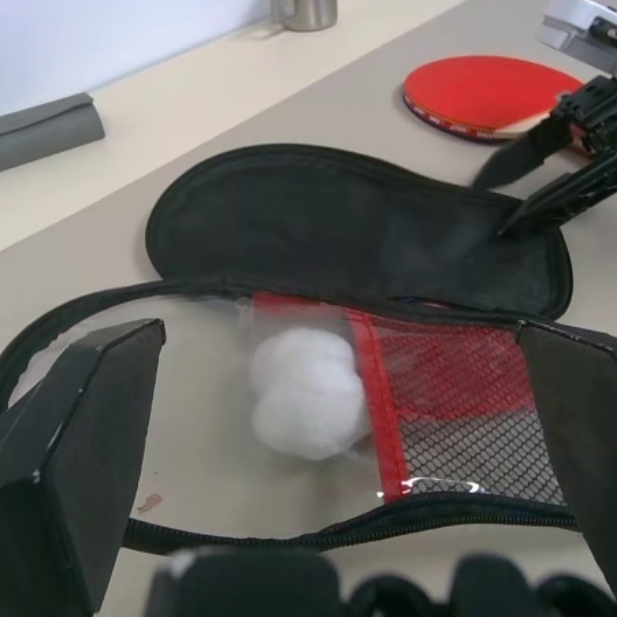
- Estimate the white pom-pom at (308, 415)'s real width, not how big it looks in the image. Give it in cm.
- 4.5 cm
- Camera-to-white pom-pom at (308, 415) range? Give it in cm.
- 22.6 cm
